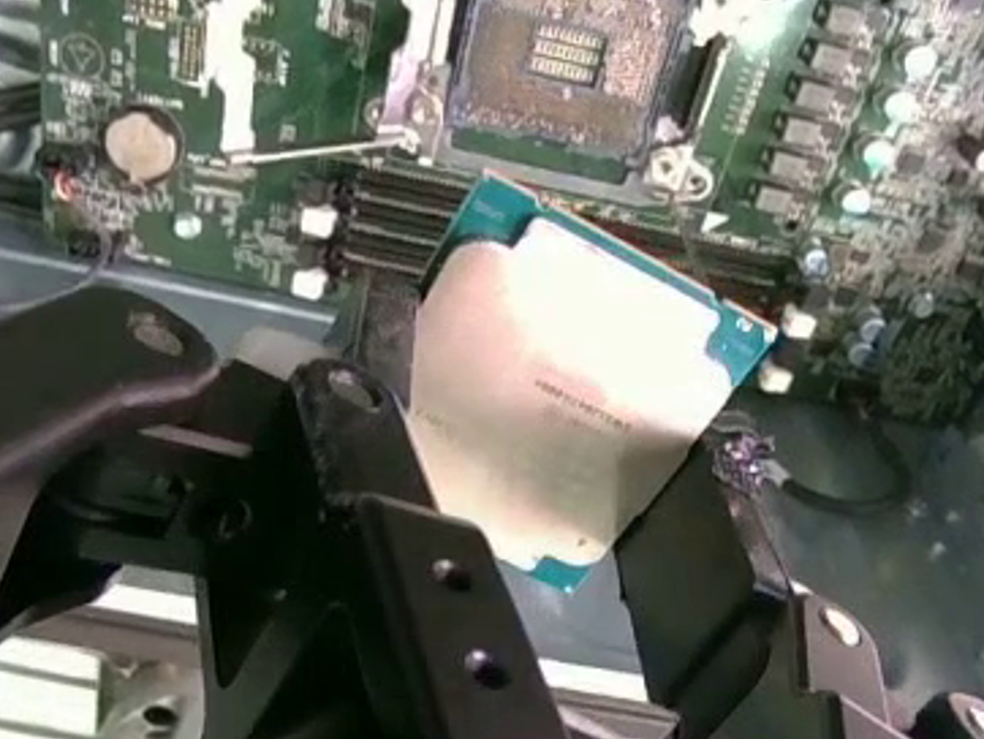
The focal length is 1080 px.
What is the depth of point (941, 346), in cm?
34.5
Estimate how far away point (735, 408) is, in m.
0.346
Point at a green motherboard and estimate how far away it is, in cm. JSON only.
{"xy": [800, 52], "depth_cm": 29.2}
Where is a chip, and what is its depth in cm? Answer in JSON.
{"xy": [574, 44], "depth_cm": 29.1}
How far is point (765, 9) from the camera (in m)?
0.285
